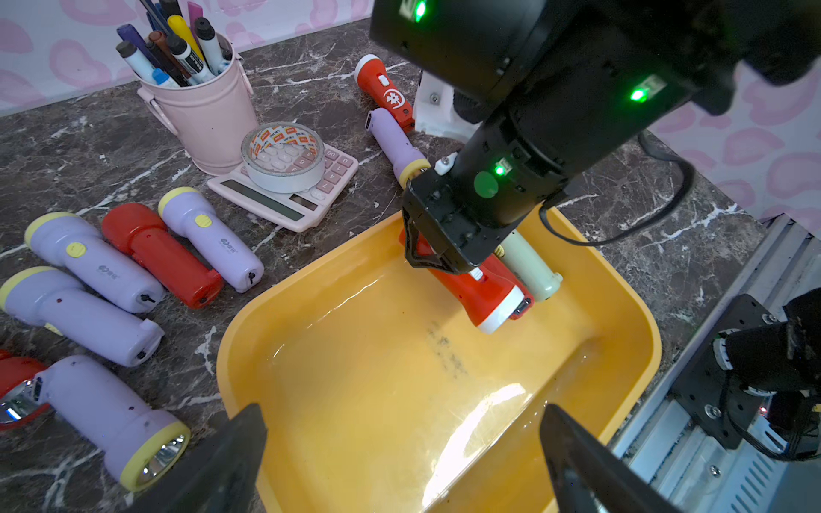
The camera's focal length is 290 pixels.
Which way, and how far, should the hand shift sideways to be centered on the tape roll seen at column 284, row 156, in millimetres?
left 149 millimetres

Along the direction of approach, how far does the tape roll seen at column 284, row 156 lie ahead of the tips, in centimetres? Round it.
31 centimetres

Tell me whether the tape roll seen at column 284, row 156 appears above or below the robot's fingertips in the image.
above

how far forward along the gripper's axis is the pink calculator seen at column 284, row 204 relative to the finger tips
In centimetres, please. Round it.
25 centimetres

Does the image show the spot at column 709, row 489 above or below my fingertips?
below

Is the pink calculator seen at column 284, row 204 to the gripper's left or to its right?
left

